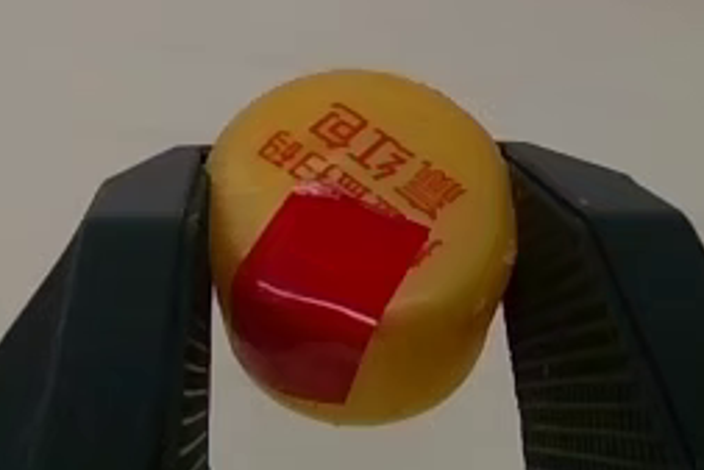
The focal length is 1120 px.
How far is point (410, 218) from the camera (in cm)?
8.5
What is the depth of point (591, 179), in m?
0.089
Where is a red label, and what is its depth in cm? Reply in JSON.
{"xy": [315, 285], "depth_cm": 8.1}
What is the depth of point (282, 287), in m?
0.082
